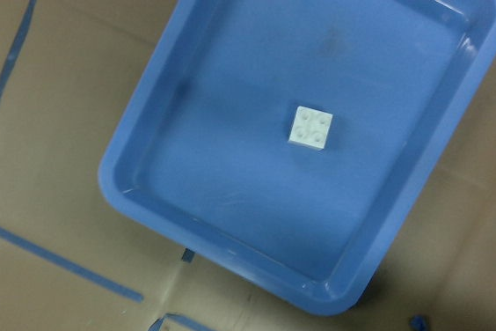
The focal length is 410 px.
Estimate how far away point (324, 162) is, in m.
0.404
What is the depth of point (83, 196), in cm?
43.0
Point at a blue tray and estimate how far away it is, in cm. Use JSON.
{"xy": [200, 166], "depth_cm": 41.6}
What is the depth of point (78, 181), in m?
0.429
